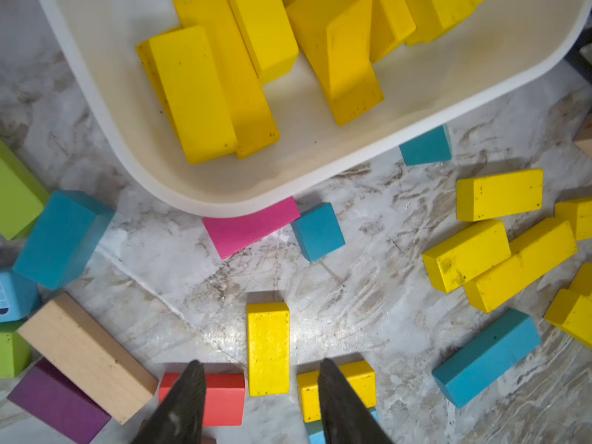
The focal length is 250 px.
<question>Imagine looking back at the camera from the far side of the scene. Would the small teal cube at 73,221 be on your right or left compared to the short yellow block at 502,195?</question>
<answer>right</answer>
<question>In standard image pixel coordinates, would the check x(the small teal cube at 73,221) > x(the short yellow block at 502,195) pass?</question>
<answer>no</answer>
